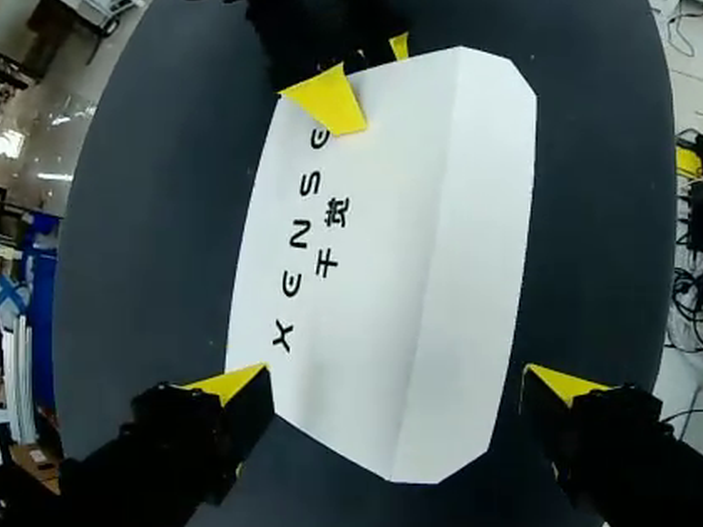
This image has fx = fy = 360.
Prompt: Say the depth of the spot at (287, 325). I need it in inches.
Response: That's 7 inches.

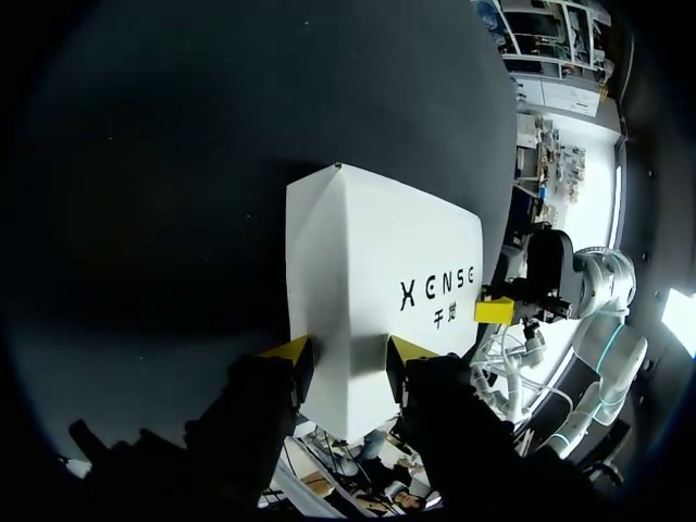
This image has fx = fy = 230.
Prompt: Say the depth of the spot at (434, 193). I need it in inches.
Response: That's 8 inches.

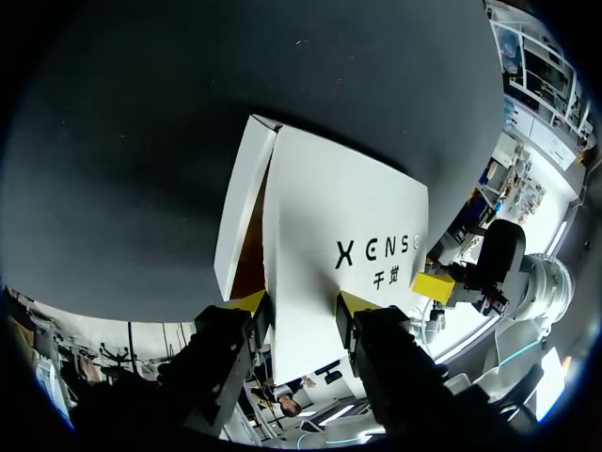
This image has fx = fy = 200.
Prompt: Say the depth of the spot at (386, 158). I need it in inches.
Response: That's 7 inches.

